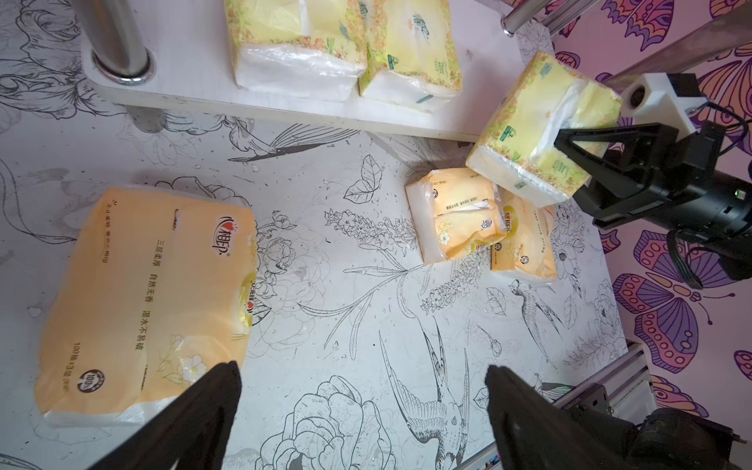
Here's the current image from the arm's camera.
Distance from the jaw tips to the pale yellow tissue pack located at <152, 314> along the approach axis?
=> The along-axis distance from the fingertips to the pale yellow tissue pack located at <152, 314> works out to 62 millimetres.
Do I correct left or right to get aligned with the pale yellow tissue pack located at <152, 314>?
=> For alignment with the pale yellow tissue pack located at <152, 314>, the direction of travel is left.
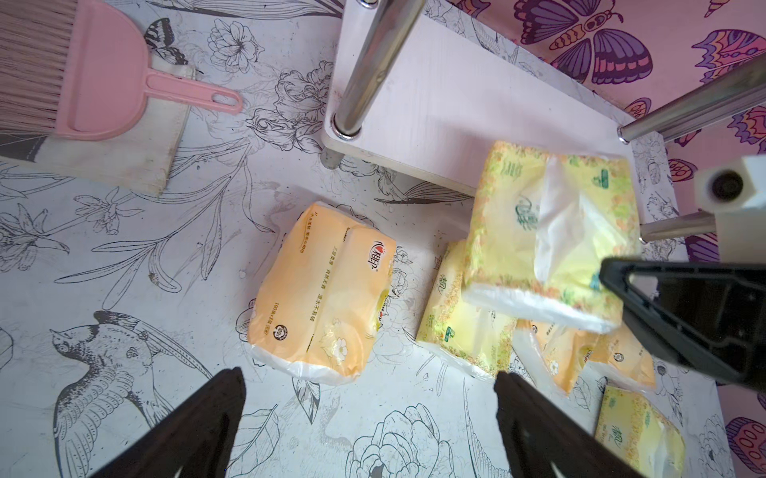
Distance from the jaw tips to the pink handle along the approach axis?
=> The along-axis distance from the fingertips to the pink handle works out to 226 millimetres.
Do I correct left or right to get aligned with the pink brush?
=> For alignment with the pink brush, the direction of travel is left.
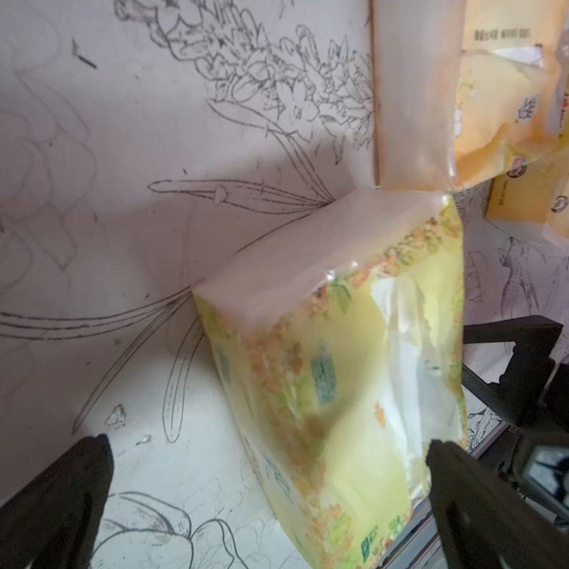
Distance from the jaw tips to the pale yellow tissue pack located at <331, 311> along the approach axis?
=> The along-axis distance from the fingertips to the pale yellow tissue pack located at <331, 311> works out to 18 millimetres.
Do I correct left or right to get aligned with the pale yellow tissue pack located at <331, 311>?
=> For alignment with the pale yellow tissue pack located at <331, 311>, the direction of travel is right.
